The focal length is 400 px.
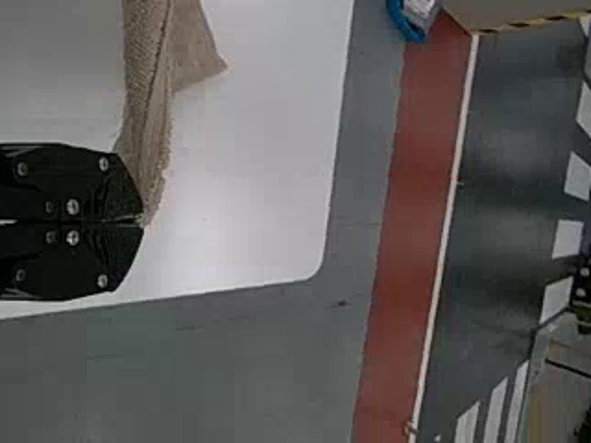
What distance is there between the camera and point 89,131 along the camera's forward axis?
0.346 m

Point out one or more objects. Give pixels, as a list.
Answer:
- towel (148, 100)

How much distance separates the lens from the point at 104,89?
0.349m

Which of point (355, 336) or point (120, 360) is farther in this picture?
point (355, 336)

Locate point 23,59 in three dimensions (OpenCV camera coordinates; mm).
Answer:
(-215, -127, 303)

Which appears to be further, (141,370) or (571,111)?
(571,111)

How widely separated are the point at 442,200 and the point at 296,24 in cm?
252.0

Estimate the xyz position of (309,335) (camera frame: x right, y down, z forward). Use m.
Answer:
(0.063, 0.549, 1.944)

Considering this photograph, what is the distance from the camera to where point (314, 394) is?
2055 millimetres

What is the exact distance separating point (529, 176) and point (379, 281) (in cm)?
287.8

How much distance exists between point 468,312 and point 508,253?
103.8cm

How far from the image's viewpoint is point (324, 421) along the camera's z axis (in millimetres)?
2152

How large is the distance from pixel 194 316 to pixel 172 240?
109.3cm

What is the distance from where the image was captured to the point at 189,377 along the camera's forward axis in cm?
146.5

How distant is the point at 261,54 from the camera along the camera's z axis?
47.3 centimetres

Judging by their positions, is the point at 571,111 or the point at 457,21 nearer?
the point at 457,21

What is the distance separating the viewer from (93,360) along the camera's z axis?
1194 millimetres

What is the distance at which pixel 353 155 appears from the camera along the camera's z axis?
6.525 ft
